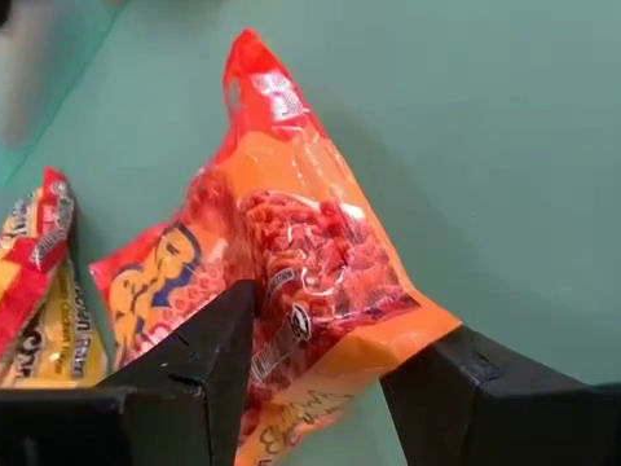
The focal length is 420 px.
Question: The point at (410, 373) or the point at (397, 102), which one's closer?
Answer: the point at (410, 373)

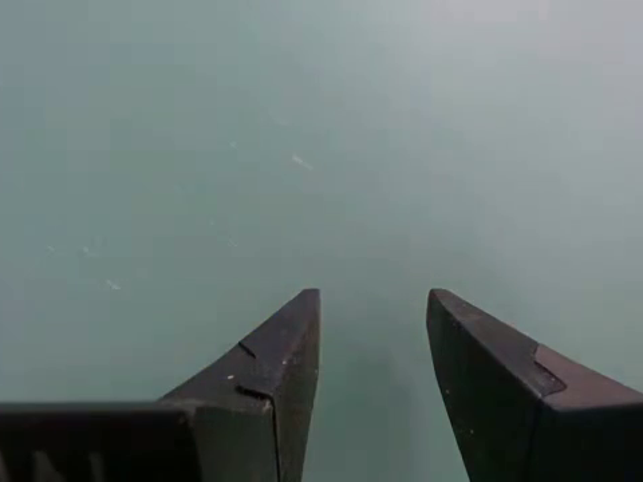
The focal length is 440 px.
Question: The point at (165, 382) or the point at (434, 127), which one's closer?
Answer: the point at (165, 382)

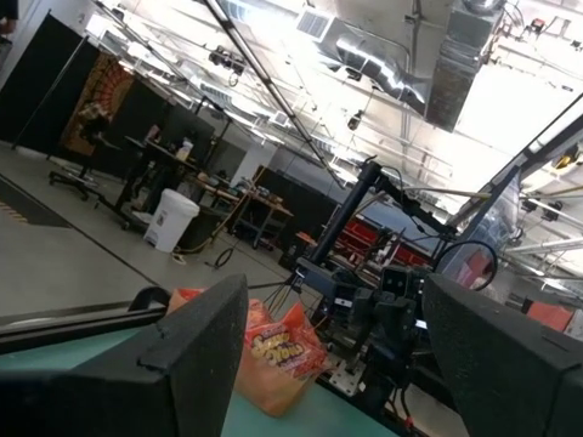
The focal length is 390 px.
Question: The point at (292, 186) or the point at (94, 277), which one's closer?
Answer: the point at (94, 277)

